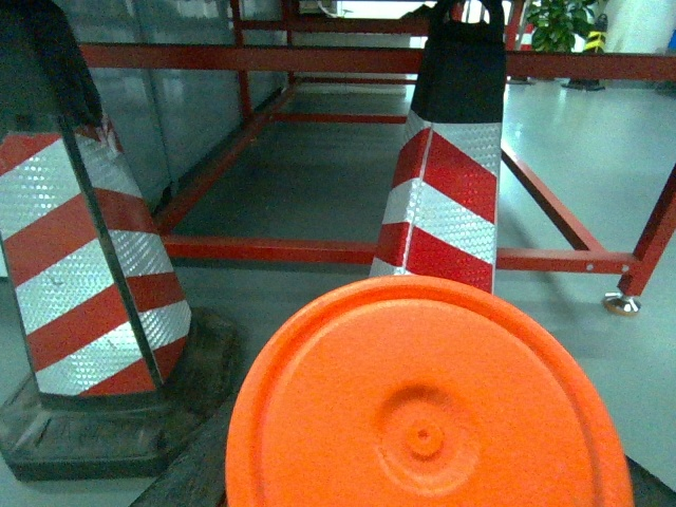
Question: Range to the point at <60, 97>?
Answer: 495 millimetres

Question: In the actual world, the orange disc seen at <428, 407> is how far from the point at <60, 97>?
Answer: 593 millimetres

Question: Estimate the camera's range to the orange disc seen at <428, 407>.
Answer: 66 millimetres

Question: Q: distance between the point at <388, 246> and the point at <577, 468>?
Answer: 593 millimetres

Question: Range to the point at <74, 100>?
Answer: 517 millimetres

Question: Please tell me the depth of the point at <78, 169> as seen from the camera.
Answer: 523 millimetres

